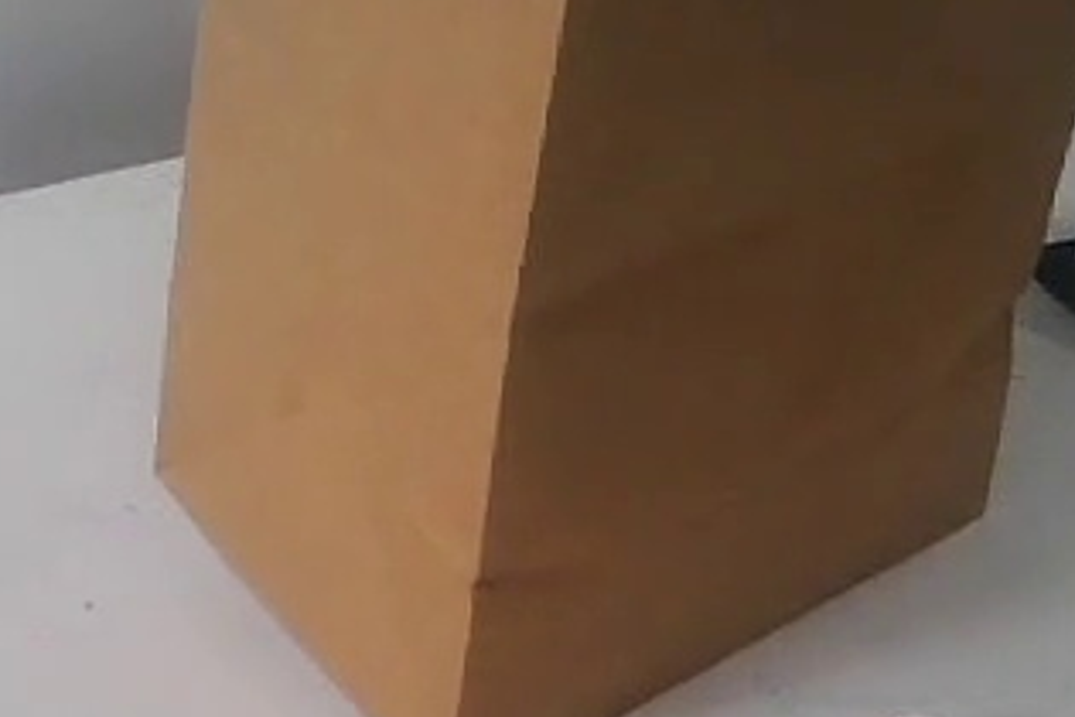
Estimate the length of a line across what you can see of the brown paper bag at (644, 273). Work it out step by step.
Actual span ≈ 22.2 cm
Endpoints: (181, 224), (1009, 312)
Span in the image = √((1009 - 181)² + (312 - 224)²) = 833 px
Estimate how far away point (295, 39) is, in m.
0.358
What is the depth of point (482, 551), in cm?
34.7
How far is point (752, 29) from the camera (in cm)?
31.3
